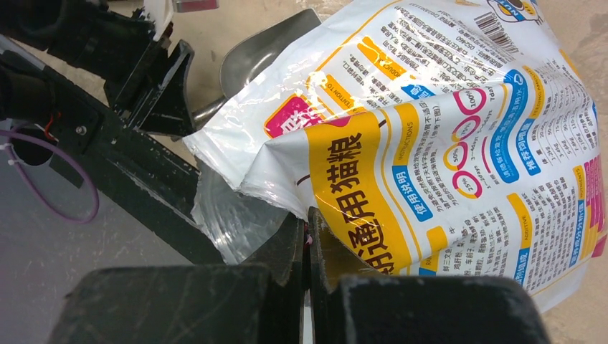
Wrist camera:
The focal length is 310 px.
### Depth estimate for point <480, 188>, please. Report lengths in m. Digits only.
0.179

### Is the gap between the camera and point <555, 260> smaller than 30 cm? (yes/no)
Yes

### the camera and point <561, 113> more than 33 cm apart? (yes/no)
No

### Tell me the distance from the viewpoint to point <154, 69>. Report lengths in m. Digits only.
0.298

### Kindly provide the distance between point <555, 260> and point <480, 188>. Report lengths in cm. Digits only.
7.4

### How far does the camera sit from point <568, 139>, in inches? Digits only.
7.8

